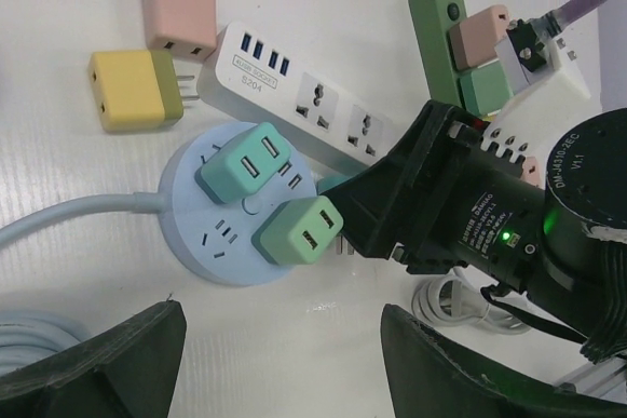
Which object is more distant from the gripper's fingertips, the teal plug at (295, 237) or the yellow plug at (136, 92)? Answer: the yellow plug
Along the image's horizontal axis, which side of the jaws does the white power strip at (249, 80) fall on? Answer: left
Toward the teal plug at (295, 237) in the image: is the white power strip moved up or down? Answer: down
